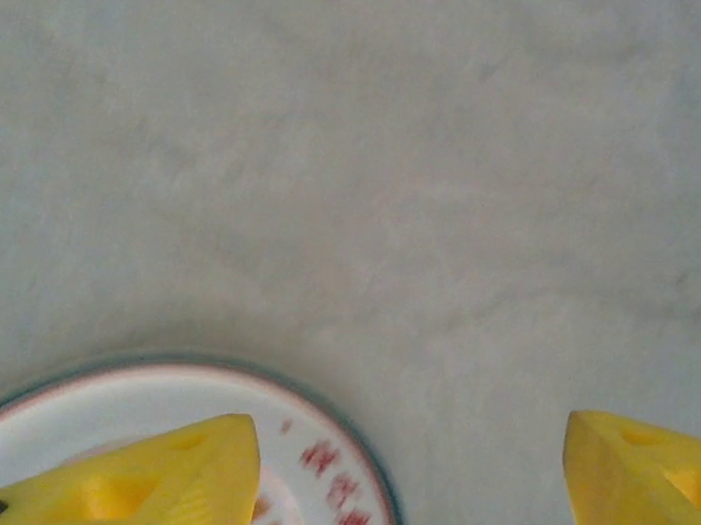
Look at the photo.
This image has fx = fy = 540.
Am I, at my fingertips, closer than 200 mm to the white plate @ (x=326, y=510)?
=> yes
